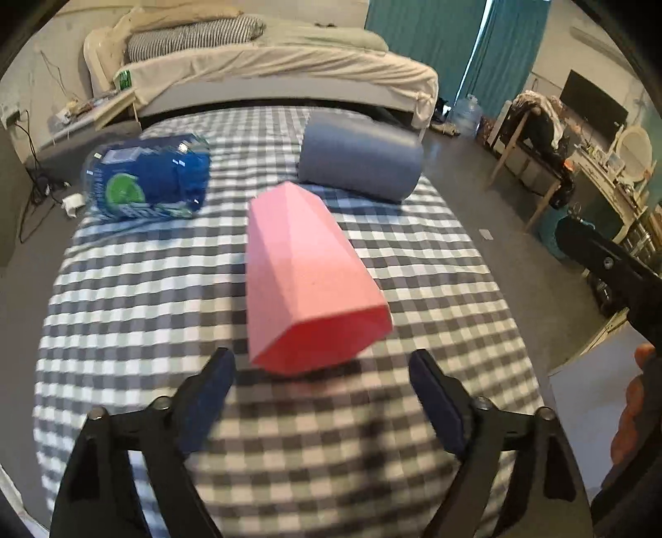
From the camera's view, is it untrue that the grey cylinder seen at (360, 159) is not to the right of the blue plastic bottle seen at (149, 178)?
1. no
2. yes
2.
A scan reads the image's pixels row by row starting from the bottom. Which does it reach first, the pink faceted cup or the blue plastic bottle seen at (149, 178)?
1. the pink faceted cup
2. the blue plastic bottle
1.
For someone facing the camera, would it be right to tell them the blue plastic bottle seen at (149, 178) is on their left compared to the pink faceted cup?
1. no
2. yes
1.
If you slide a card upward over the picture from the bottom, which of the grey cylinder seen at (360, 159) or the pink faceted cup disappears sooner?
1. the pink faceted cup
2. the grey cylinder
1.
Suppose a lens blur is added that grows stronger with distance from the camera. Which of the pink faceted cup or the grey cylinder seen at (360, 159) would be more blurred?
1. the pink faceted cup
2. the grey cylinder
2.
